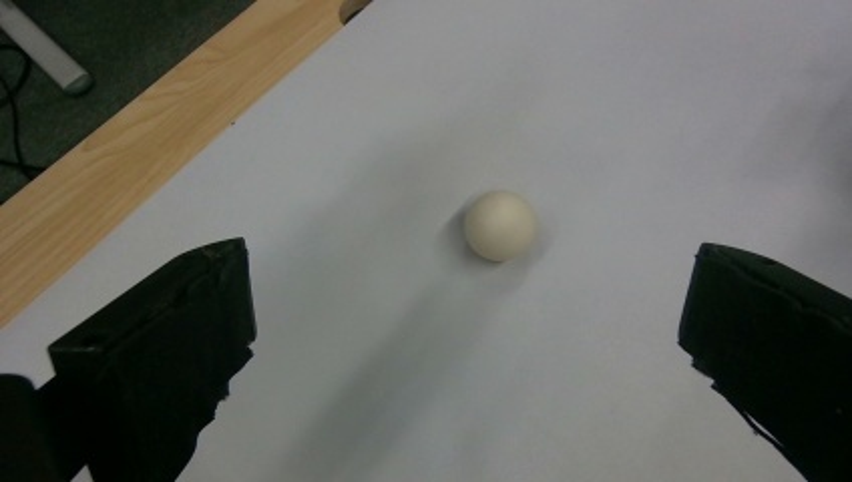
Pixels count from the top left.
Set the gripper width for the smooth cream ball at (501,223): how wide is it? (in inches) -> 1.5 in.
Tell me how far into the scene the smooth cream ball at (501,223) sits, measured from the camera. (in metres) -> 0.232 m.
